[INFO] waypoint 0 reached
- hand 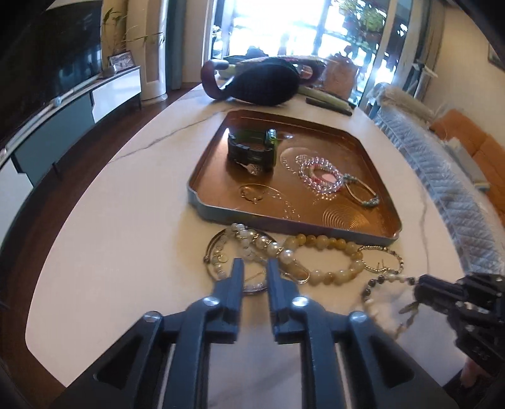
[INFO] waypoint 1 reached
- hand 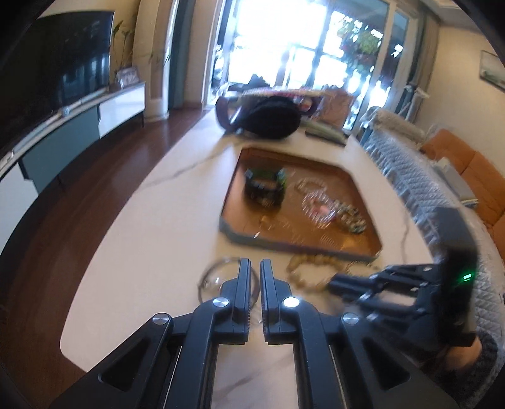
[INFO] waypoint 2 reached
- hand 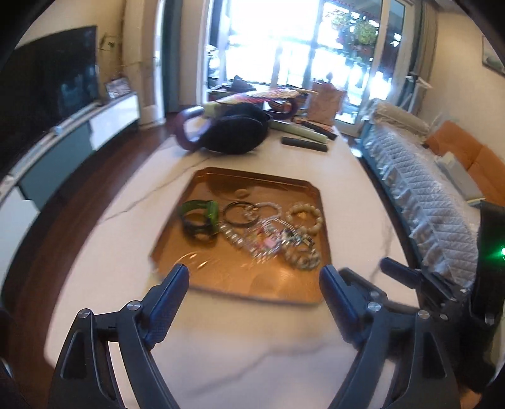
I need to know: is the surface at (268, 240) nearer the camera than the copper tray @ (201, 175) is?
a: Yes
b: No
a
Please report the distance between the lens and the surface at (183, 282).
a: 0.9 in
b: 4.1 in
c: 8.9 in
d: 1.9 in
b
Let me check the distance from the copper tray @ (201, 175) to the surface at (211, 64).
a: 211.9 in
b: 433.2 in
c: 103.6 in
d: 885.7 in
c
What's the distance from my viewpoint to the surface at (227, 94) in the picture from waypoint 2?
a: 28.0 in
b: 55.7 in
a
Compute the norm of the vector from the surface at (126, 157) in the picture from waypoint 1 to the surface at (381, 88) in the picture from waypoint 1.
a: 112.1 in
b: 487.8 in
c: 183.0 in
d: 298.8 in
a
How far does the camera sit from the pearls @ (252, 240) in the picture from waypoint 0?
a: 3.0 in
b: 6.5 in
b
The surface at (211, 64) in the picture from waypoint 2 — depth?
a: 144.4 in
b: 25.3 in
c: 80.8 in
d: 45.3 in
c
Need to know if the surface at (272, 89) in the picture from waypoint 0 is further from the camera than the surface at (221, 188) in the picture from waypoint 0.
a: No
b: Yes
b
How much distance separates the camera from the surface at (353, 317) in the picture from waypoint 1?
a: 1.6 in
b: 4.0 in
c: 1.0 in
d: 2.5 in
d
